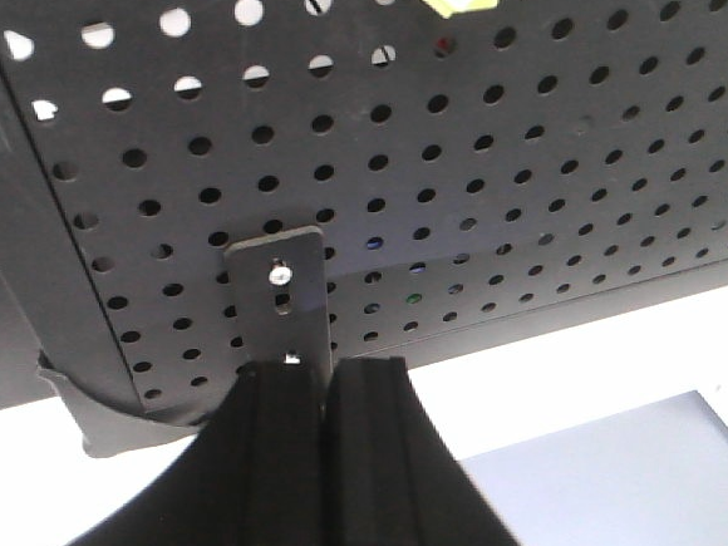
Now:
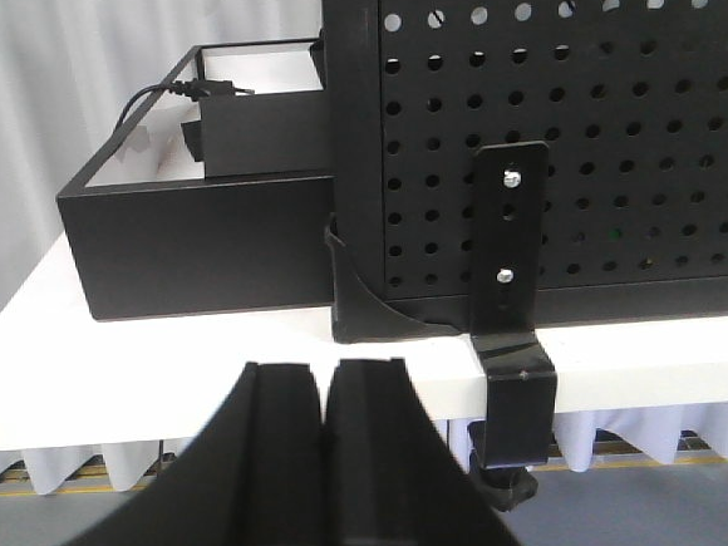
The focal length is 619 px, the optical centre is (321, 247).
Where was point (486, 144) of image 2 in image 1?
[237, 241]
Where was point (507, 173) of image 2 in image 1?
[273, 272]
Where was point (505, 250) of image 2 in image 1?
[286, 338]
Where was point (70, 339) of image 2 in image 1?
out of view
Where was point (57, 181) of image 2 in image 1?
out of view
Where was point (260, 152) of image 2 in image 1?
out of view
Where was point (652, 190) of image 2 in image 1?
[452, 252]
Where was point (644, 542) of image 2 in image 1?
hidden
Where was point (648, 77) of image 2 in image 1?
[439, 138]
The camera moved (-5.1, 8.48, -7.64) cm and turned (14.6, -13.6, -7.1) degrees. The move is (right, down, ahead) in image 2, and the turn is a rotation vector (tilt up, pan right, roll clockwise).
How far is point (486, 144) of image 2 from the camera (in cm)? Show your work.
Match in image 1: (237, 241)
Lens distortion: small
Without the rotation = (237, 241) rotated by (-14.6, 13.6, 7.1) degrees = (376, 400)
Disparity in y = 400 - 144 = 256 px
Pixels from centre = 400 - 247 = 153 px
Depth = (focal length × move down - pixels from centre × move ahead) / disparity = (619 × 8.48 - 153 × (-7.64)) / 256 = (5249.12 - (-1168.92)) / 256 = 6418.04 / 256 = 25.1 cm
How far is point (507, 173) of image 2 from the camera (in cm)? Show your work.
Match in image 1: (273, 272)
Lens distortion: small
Without the rotation = (273, 272) rotated by (-14.6, 13.6, 7.1) degrees = (409, 439)
Disparity in y = 439 - 173 = 266 px
Pixels from centre = 439 - 247 = 192 px
Depth = (focal length × move down - pixels from centre × move ahead) / disparity = (619 × 8.48 - 192 × (-7.64)) / 266 = (5249.12 - (-1466.88)) / 266 = 6716 / 266 = 25.2 cm
